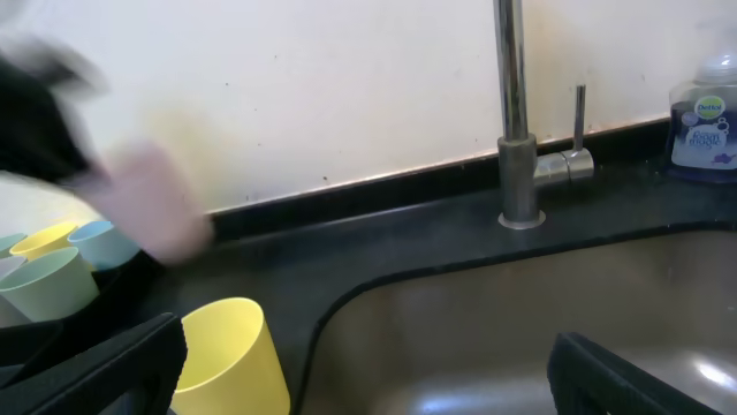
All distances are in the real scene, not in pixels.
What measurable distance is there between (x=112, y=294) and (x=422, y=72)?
43.9cm

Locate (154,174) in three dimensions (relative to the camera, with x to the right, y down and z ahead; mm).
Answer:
(-174, -30, 308)

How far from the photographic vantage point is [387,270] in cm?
39.1

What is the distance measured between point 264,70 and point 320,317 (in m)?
0.29

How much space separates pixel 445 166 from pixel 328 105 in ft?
0.53

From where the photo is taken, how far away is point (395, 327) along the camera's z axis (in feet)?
1.30

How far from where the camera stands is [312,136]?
472 millimetres

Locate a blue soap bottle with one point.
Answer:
[704,131]

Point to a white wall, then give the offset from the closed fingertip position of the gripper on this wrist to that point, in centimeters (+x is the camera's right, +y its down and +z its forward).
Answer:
(344, 80), offset (-2.6, -18.8, 34.4)

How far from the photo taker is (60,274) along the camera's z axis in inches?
15.35

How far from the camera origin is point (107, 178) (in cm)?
29.4

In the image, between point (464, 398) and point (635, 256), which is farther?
point (464, 398)

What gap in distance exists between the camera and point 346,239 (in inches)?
18.24

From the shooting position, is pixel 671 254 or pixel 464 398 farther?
pixel 464 398

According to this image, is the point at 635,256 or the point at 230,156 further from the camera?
the point at 230,156

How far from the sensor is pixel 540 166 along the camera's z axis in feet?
1.25

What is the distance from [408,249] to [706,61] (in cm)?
35.5

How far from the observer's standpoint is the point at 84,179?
29.2 cm

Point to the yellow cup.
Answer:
[230,353]

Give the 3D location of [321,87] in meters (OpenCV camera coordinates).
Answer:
(-0.053, -0.147, 0.446)
